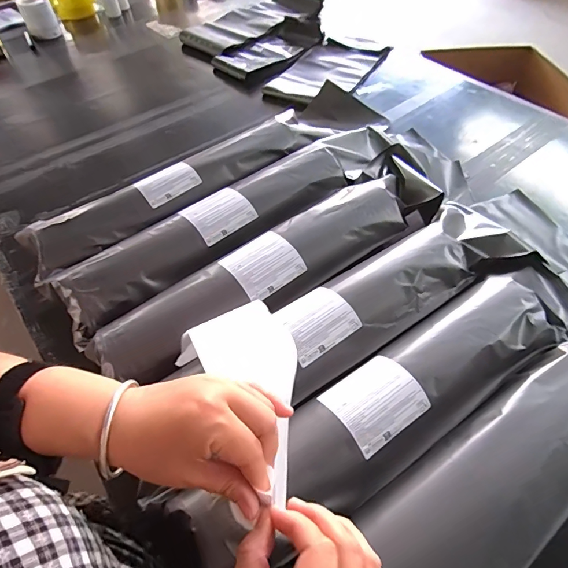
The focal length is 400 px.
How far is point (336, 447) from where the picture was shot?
16.68 inches

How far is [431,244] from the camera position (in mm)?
608

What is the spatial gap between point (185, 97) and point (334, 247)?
0.733 metres

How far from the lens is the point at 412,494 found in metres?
0.409

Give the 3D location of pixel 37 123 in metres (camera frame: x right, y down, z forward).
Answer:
(-0.675, -0.440, 1.103)

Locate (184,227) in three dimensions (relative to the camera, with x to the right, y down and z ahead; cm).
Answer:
(-15.9, -9.1, 63.9)

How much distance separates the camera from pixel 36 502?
22.0 centimetres

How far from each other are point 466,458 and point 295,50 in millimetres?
1231

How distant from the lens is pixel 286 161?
0.760 meters

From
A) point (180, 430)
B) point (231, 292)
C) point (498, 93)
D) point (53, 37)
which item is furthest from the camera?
point (53, 37)

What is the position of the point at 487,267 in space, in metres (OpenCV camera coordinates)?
(0.308, -0.025, 0.610)

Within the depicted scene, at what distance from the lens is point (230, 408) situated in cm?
27.2

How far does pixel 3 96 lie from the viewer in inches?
45.66

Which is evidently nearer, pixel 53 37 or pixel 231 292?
pixel 231 292

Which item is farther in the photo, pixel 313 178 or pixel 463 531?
pixel 313 178

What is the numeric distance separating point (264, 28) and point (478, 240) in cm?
109.3

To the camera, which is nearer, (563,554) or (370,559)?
(370,559)

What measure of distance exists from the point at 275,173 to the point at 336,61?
2.260 ft

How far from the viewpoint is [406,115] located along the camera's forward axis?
40.14 inches

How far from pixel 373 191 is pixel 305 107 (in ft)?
1.521

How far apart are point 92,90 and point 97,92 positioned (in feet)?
0.047

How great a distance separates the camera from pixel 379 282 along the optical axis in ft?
1.847

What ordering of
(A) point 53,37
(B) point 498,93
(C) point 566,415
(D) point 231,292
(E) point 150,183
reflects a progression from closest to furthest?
(C) point 566,415
(D) point 231,292
(E) point 150,183
(B) point 498,93
(A) point 53,37
